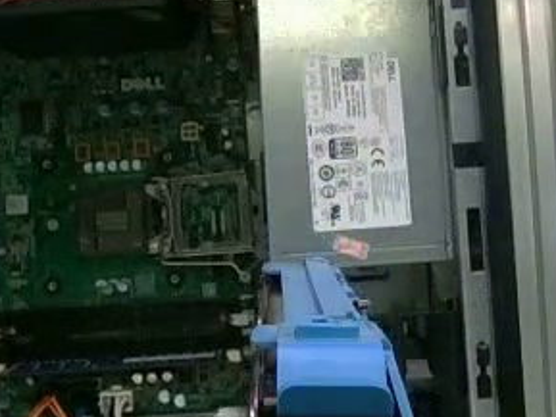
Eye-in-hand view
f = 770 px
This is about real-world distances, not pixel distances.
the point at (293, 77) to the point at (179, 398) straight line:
224 millimetres
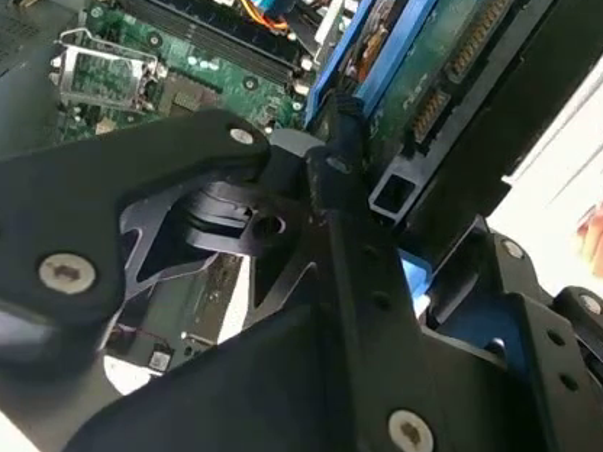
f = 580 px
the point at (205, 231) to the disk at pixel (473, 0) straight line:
67 millimetres
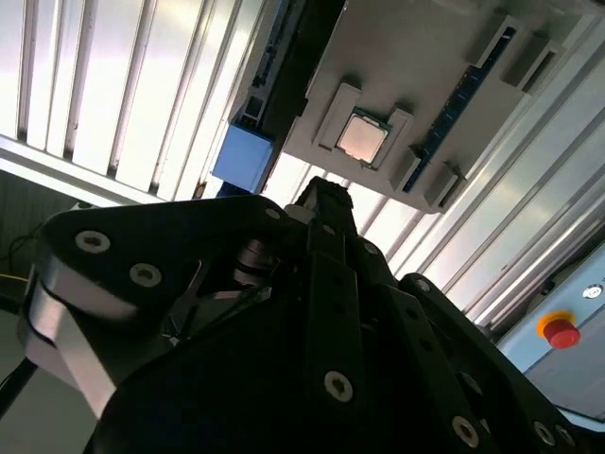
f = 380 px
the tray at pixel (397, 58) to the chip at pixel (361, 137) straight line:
64 millimetres
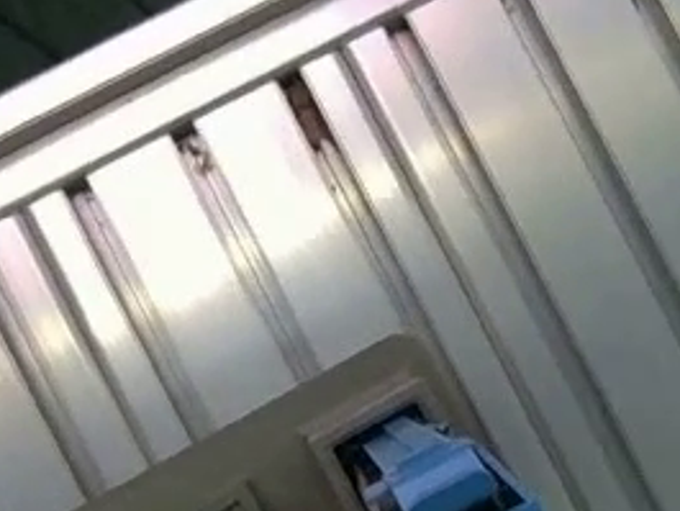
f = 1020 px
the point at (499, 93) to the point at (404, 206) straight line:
50 millimetres
